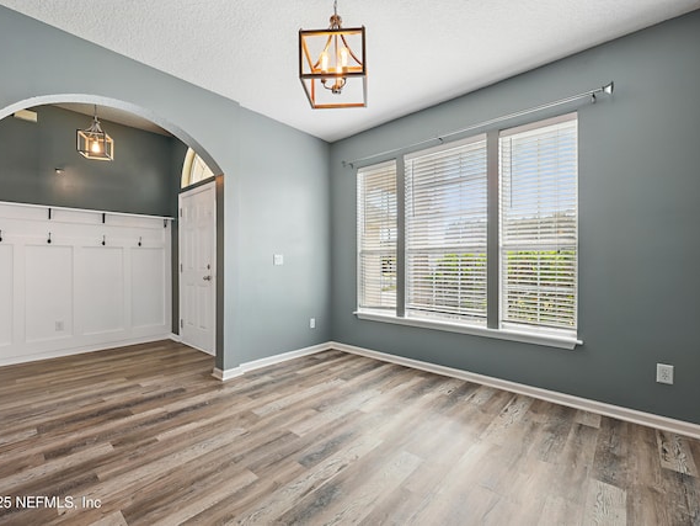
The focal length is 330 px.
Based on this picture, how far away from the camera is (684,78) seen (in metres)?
2.09

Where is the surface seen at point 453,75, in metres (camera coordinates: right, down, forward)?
(0.90, -1.63, 2.85)

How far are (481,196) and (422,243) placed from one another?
0.78m

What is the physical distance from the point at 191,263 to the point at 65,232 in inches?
56.9

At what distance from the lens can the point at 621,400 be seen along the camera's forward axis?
2.30m

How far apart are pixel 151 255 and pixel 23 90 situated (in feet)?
9.66

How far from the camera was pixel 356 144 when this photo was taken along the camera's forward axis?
4.15 m

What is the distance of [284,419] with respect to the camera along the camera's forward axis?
241cm

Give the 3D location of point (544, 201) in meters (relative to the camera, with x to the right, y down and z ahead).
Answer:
(1.61, -0.51, 2.69)

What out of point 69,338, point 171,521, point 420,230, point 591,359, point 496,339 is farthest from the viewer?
point 69,338

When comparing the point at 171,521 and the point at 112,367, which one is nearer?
the point at 171,521

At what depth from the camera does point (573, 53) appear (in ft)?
8.25

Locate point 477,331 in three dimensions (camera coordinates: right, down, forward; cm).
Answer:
(119, 64, 304)

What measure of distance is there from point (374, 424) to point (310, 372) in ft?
4.07

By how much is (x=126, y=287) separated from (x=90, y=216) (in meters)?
1.02

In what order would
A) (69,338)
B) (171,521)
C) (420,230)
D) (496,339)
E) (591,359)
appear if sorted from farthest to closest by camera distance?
(69,338) → (420,230) → (496,339) → (591,359) → (171,521)

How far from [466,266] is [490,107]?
4.83 ft

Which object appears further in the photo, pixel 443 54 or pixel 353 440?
pixel 443 54

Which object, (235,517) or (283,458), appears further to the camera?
(283,458)

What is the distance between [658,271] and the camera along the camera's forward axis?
2.17 meters

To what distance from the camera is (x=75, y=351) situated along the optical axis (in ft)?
13.8

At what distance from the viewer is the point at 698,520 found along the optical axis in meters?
1.40

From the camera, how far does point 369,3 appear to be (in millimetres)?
2058
